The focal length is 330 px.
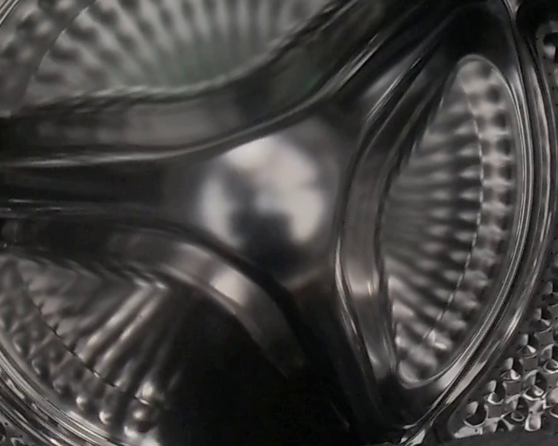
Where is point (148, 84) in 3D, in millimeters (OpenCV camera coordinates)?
(-78, -83, 194)

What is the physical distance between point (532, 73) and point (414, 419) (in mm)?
331

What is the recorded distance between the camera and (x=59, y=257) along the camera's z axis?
0.201m

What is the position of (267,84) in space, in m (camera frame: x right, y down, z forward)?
(-0.008, -0.080, 0.190)

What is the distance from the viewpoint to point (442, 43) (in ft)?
0.714

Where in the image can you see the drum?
[279,186]

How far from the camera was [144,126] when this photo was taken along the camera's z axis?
19.1cm

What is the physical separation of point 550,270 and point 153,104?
334 millimetres

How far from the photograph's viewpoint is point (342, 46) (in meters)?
0.197

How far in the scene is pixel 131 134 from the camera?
0.629ft

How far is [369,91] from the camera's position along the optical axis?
198 mm

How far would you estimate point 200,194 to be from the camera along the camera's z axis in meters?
0.193

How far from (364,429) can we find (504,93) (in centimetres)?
31.8

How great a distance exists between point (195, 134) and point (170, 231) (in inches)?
2.25

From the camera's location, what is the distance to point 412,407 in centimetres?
23.8
